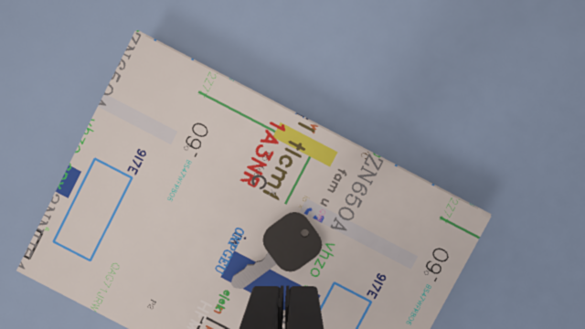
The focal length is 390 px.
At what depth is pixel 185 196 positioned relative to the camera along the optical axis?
192 mm

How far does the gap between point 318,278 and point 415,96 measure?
107mm

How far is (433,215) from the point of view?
191 mm

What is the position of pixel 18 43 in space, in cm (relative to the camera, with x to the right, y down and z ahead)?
(-14.6, -6.5, 20.8)

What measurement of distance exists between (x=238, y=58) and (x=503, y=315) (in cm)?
19.8

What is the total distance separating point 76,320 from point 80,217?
0.209 feet

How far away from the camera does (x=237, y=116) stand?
0.626 ft

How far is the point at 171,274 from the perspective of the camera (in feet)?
0.636

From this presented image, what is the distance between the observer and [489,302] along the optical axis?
0.210 m

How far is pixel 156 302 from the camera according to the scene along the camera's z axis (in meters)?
0.195

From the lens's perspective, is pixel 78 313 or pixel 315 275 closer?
pixel 315 275

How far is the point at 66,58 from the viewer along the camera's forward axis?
208mm

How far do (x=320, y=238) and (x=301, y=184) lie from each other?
28 mm

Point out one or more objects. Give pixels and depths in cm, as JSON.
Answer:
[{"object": "book", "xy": [213, 197], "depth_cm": 19.2}, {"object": "key", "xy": [283, 249], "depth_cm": 19.0}]

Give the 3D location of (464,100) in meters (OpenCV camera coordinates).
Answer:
(0.091, -0.034, 0.206)

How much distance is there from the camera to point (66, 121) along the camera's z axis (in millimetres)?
210
